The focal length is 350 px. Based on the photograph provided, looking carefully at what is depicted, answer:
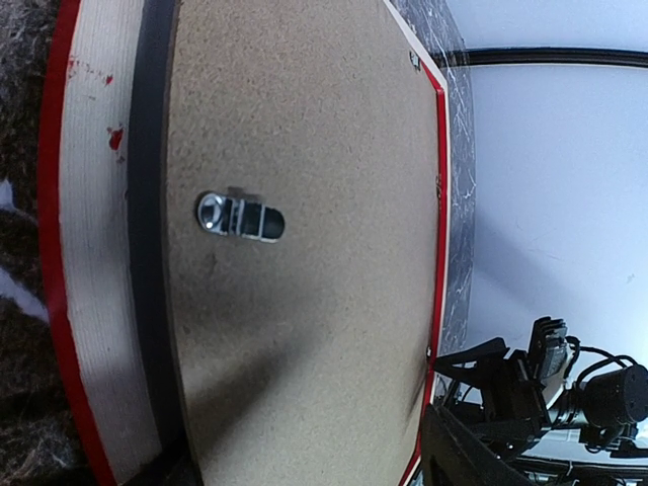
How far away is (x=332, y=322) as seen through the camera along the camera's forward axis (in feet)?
0.495

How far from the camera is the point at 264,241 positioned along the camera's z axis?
0.108 meters

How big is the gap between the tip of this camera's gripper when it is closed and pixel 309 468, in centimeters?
7.0

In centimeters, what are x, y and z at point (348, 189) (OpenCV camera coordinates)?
(1.5, -2.5, 15.7)

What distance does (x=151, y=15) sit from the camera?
0.227 ft

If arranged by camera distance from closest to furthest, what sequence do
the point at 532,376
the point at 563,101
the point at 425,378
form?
the point at 532,376
the point at 425,378
the point at 563,101

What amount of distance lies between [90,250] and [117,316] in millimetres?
18

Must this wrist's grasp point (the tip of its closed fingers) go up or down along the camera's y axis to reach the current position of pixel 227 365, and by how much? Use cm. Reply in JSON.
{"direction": "up", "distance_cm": 1.9}

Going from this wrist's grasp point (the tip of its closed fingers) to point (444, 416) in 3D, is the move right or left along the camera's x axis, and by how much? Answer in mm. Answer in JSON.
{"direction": "right", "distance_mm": 32}

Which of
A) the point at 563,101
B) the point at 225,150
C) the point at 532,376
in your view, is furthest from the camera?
the point at 563,101

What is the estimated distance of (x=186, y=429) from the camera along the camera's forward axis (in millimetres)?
80

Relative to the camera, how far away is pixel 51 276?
63 millimetres

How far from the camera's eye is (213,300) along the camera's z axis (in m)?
0.090

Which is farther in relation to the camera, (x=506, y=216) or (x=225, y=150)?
(x=506, y=216)

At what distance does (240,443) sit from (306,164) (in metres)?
0.100

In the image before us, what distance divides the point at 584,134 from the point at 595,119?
0.157 feet

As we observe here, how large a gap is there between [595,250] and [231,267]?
32.47 inches

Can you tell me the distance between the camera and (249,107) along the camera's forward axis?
97mm

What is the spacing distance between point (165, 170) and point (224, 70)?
35 millimetres

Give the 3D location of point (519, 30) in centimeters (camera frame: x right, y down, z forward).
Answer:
(42.8, -44.6, 54.4)

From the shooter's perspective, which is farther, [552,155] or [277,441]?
[552,155]

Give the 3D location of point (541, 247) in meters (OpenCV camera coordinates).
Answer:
(0.510, 0.007, 0.671)

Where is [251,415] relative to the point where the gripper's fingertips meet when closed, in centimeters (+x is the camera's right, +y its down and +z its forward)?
(-2.3, 0.2, 1.1)

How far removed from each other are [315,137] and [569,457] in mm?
1011

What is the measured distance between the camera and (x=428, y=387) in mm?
354

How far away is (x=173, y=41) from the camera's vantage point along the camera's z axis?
2.83 inches

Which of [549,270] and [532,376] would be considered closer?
[532,376]
